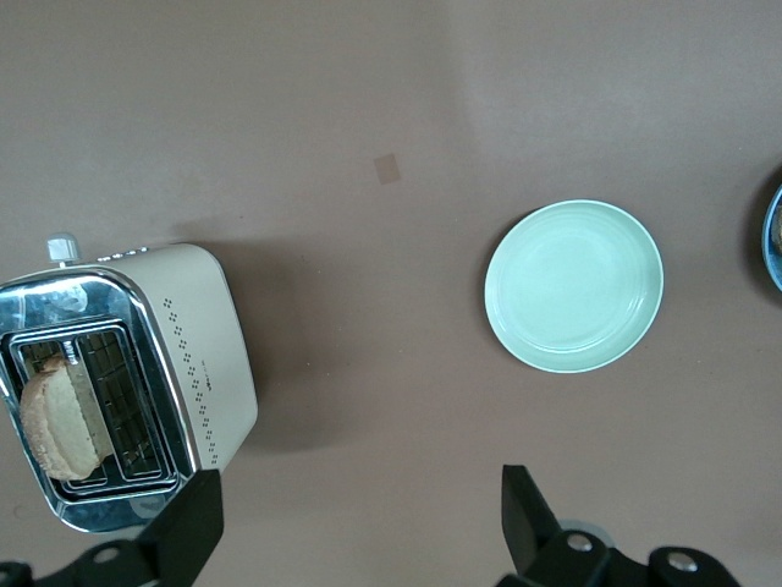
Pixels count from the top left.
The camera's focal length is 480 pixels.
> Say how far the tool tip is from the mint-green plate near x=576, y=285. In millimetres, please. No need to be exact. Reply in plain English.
448 mm away.
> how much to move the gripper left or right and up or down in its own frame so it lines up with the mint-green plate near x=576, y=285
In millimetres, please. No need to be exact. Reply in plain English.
Go 219 mm to the right and 44 mm up.
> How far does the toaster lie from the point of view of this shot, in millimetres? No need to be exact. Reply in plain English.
I'd estimate 417 mm.
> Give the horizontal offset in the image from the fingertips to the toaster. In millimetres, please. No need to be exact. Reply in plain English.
That's 226 mm to the left.
